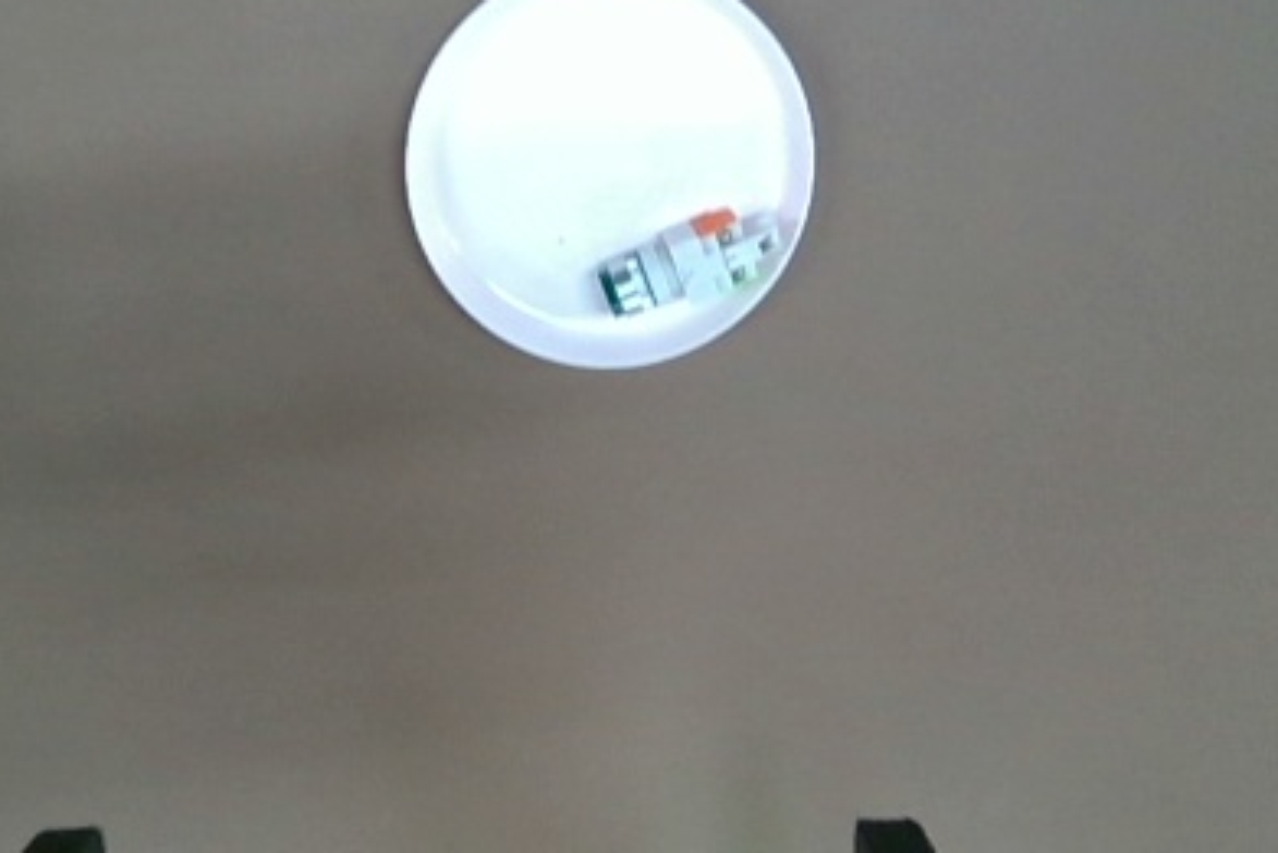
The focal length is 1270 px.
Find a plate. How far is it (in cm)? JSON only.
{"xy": [612, 102], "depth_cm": 57.5}
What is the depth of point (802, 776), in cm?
69.6
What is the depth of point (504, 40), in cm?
56.4
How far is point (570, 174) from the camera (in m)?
0.58
